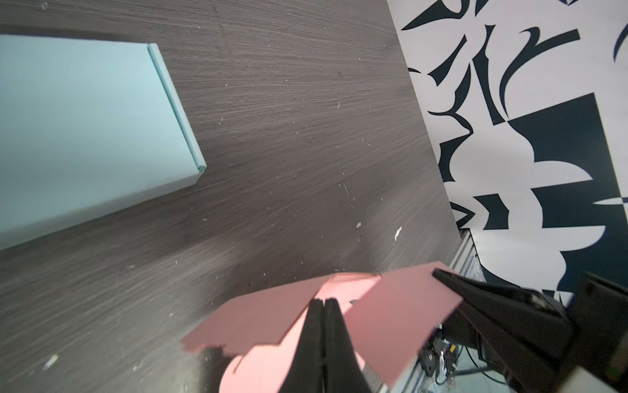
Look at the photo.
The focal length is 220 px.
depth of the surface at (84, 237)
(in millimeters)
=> 161 mm
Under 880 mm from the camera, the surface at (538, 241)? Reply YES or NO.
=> YES
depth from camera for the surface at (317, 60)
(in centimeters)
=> 35.8 cm
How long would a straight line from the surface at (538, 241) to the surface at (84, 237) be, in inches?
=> 32.4 in
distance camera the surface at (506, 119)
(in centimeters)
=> 52.8 cm
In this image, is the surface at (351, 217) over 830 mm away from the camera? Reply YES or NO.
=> NO
